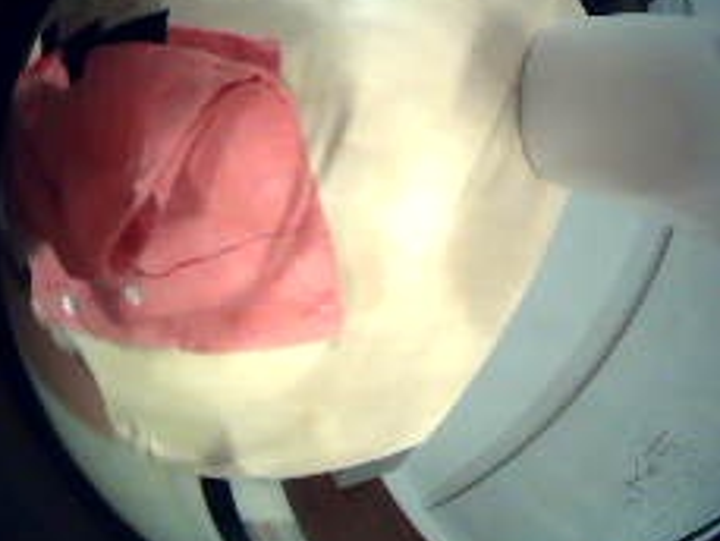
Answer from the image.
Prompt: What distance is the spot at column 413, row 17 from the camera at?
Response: It's about 7.9 cm away.

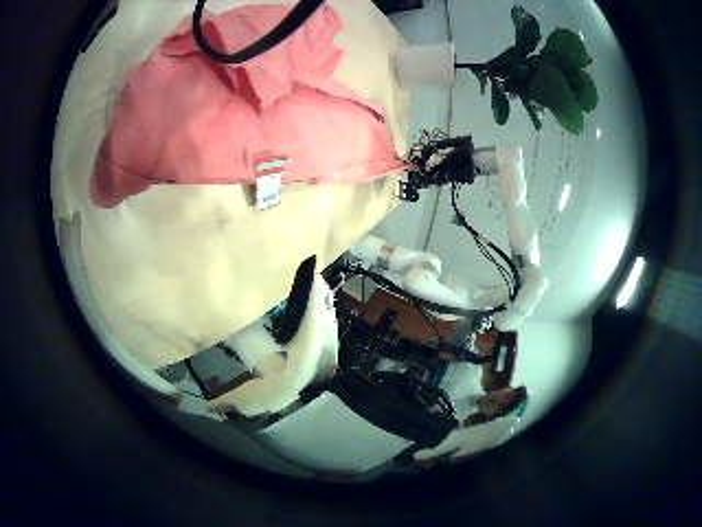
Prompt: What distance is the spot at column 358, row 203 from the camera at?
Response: It's about 49.3 cm away.

